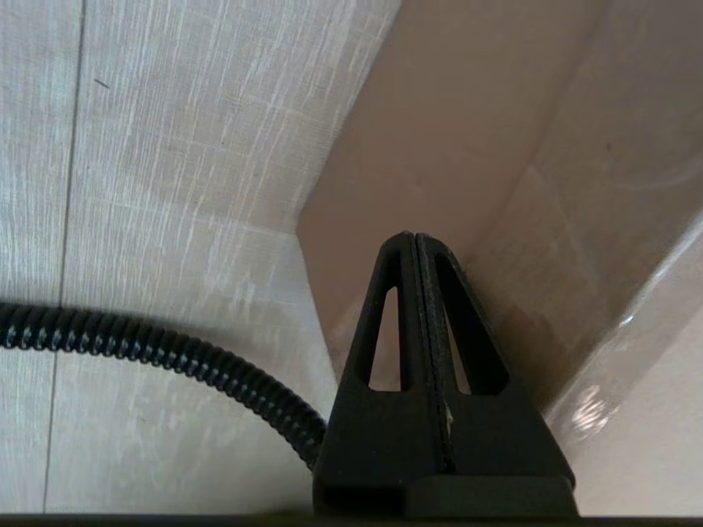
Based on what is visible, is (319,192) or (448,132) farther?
(319,192)

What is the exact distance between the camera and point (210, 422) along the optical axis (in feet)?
1.150

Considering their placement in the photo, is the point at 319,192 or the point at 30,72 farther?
the point at 319,192

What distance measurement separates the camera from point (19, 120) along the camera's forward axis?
7.56 inches

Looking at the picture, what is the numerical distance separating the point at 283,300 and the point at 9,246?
0.140 m

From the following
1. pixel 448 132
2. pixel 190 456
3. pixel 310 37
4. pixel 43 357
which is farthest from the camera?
pixel 190 456

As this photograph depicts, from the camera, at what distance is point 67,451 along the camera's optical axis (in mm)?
323

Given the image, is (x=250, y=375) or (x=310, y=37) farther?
(x=250, y=375)

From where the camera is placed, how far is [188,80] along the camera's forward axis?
201mm

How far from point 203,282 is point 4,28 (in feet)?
0.461

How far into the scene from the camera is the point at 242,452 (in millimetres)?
380

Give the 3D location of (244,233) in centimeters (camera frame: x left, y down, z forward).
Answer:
(5.7, -1.6, 25.8)

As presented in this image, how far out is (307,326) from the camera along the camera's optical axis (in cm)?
31.9

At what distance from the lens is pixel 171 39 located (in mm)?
189

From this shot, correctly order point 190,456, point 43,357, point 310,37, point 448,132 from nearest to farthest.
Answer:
point 448,132 < point 310,37 < point 43,357 < point 190,456

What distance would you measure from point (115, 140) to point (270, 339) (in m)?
0.157

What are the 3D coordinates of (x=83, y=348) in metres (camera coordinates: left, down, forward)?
(0.138, 0.044, 0.251)

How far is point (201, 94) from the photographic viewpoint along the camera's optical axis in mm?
206

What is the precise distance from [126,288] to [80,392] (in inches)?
3.42

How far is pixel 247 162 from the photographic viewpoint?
0.232 meters

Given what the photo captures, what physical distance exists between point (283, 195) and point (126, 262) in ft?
0.284

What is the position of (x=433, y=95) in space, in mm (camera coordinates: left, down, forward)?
(-29, -58, 165)

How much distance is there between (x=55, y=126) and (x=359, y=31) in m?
0.131
